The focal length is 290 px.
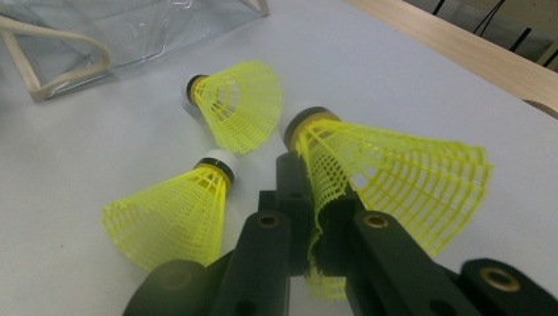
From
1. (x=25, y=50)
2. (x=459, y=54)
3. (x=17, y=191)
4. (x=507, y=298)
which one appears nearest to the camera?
(x=507, y=298)

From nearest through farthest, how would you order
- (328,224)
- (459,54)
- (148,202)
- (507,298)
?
(507,298)
(328,224)
(148,202)
(459,54)

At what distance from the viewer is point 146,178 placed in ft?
0.661

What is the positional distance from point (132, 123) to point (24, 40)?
181mm

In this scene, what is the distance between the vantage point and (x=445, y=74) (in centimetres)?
26.8

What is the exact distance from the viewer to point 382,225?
69 mm

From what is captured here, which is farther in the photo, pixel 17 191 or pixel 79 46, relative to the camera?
pixel 79 46

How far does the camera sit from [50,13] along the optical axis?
32.8 cm

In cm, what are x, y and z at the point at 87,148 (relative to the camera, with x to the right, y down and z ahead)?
(-14.6, -0.7, 21.7)

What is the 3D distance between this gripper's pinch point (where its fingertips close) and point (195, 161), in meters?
0.121

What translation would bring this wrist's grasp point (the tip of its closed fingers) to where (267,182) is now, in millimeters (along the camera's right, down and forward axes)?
(-16, 11, 88)

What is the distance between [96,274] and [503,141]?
11.69 inches

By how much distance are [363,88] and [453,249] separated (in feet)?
0.485

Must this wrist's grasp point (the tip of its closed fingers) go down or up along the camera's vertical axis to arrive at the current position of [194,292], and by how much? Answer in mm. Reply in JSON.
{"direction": "down", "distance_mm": 19}

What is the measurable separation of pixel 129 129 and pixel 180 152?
0.166 ft

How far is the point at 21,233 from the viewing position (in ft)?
0.583

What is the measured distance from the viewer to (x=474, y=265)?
5.8cm

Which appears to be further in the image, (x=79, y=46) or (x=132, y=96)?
(x=79, y=46)

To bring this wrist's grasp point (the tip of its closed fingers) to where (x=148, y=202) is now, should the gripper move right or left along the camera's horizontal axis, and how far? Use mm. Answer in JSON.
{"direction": "left", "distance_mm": 72}

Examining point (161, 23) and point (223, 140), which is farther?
point (161, 23)

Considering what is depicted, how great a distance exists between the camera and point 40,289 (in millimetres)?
159

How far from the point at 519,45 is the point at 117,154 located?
6.026 ft

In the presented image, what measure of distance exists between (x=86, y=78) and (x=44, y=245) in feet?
0.504

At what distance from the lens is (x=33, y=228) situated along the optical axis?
0.589 feet

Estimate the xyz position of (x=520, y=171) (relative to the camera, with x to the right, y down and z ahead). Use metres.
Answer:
(0.175, 0.010, 0.205)

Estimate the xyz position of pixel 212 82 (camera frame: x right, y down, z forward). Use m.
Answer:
(-0.048, -0.055, 0.208)

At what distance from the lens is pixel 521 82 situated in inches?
11.57
